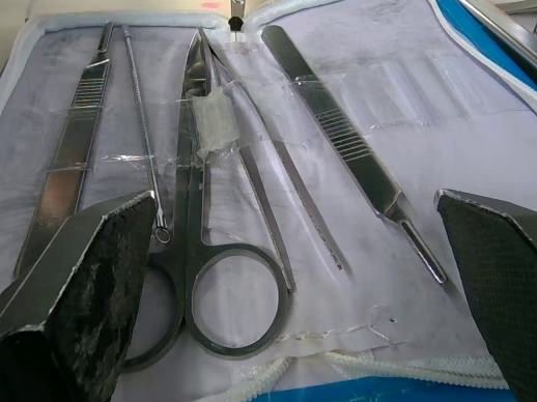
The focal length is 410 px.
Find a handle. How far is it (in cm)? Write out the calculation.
Pixel: (421, 249)
Endpoints: (402, 220), (444, 282)
Span in the image = sqrt((444 - 402)^2 + (282 - 220)^2) = 75 px
Actual span: about 1.7 cm
Depth = focal length * actual span / span in the image = 410 * 1.7 / 75 = 9.3 cm
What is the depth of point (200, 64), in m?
0.14
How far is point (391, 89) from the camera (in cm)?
13.1
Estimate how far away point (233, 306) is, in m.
0.09
